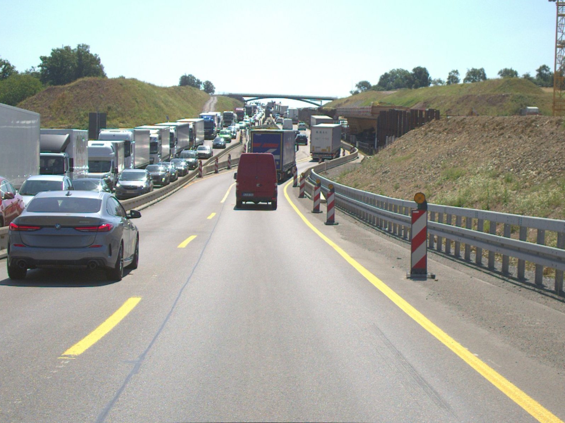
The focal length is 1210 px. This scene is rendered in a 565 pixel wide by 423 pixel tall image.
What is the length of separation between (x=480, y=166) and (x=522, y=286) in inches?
1696

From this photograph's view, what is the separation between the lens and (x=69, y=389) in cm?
911

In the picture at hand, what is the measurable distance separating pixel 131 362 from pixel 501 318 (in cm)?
597

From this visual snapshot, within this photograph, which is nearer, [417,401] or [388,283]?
[417,401]

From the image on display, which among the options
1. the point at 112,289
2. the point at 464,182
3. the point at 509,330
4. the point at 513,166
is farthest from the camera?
the point at 464,182

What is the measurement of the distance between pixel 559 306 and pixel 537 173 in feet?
114

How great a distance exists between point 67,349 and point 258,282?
8418 millimetres

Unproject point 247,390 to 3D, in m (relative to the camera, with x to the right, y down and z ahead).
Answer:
(-0.27, 1.34, 9.12)

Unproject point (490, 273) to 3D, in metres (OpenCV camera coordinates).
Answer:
(3.93, 1.17, 22.96)

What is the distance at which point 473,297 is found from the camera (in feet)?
58.4

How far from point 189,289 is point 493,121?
203 ft

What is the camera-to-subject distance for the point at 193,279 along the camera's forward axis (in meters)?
19.5

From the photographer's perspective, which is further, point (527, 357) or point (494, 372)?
point (527, 357)

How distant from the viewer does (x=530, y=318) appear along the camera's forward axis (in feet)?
49.5

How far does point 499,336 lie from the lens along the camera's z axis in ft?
43.1

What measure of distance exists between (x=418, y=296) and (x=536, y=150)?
131ft

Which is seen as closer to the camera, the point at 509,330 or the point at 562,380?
the point at 562,380

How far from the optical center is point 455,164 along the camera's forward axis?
229ft

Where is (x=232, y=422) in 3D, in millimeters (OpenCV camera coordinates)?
(-328, 1375, 7945)

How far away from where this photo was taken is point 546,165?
51345 millimetres

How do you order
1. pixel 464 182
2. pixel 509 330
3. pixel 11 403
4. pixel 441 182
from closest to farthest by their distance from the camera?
pixel 11 403 → pixel 509 330 → pixel 464 182 → pixel 441 182

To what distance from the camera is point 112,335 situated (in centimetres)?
1233

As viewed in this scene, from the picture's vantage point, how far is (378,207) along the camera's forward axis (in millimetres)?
46455
